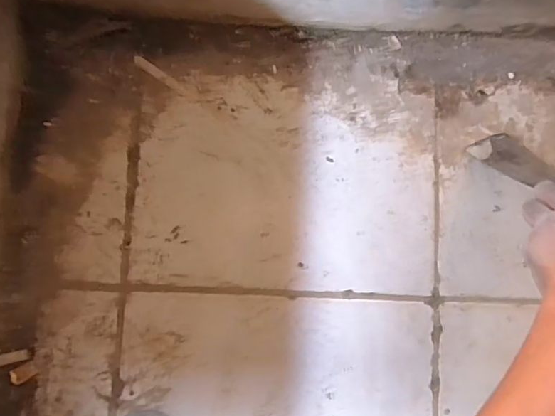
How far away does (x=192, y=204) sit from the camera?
422 mm

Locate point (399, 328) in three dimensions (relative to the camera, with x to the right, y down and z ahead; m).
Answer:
(0.119, 0.118, 0.427)

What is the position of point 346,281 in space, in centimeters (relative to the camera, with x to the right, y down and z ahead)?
(6.8, 7.3, 43.2)

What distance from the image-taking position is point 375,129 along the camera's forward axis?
44.6 cm

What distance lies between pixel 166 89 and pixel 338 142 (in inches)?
6.97

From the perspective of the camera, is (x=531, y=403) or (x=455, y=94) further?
(x=455, y=94)

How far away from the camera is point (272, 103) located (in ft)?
1.442

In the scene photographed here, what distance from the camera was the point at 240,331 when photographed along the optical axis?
413 mm

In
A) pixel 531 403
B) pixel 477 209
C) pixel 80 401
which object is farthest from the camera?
pixel 477 209

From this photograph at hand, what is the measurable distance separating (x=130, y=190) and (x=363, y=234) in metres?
0.230

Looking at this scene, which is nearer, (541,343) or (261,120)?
(541,343)

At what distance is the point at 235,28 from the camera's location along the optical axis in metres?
0.437

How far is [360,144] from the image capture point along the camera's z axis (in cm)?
44.3

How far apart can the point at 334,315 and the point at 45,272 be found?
0.274 m

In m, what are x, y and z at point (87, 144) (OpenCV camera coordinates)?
(-0.184, -0.061, 0.428)

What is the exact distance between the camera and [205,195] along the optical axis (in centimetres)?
42.3

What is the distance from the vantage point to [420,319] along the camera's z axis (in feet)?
1.418

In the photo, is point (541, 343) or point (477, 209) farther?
point (477, 209)

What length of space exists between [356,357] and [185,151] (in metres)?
0.257

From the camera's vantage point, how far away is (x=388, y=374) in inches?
16.45

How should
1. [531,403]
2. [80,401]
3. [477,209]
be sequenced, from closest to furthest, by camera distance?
[531,403] → [80,401] → [477,209]

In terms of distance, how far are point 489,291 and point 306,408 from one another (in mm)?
216

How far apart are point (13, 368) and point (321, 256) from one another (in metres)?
0.295
